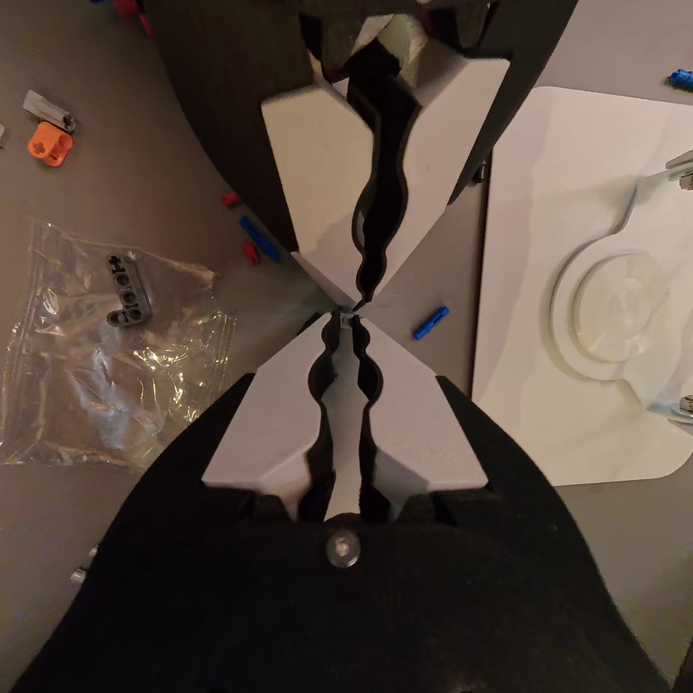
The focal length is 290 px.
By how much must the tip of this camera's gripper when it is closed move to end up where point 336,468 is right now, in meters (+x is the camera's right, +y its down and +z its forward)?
(-0.006, 0.086, 0.017)

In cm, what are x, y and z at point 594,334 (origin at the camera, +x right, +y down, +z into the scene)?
(14.4, -0.7, 16.8)

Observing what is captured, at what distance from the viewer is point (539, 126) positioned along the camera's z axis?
0.508ft

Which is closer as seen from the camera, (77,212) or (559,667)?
(559,667)

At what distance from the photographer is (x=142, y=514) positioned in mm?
57

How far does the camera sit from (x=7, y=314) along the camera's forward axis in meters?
0.134

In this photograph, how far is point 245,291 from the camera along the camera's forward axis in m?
0.149

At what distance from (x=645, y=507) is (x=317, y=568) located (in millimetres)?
280

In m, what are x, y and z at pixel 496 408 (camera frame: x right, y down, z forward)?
(0.091, 0.037, 0.176)

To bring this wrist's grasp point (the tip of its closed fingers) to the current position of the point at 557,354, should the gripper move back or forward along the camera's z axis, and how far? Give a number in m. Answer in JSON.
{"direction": "forward", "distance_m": 0.023}

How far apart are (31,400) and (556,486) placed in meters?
0.302

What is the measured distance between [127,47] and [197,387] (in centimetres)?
15.5

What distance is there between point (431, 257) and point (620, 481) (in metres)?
0.205

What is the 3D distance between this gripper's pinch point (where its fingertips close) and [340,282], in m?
0.040

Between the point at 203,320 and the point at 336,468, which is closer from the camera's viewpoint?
the point at 203,320

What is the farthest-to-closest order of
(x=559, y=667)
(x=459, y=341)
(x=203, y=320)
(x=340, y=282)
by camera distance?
(x=459, y=341) > (x=203, y=320) > (x=340, y=282) > (x=559, y=667)

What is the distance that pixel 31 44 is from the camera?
12.2cm

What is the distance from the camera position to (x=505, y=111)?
0.081 m

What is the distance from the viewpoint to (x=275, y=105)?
5.8cm

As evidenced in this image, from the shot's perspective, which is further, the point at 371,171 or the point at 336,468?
the point at 336,468

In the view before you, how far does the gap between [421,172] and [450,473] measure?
8.3cm

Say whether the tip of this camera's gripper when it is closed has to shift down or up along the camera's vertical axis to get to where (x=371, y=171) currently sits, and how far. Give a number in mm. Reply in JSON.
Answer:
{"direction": "up", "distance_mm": 32}

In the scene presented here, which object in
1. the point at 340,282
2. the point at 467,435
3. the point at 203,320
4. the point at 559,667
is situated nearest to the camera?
the point at 559,667

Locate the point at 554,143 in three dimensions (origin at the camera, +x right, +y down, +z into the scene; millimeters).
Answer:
(112, -110, 157)

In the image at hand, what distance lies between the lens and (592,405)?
184 millimetres

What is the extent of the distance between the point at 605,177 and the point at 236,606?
242 mm

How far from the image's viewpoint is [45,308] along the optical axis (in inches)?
5.34
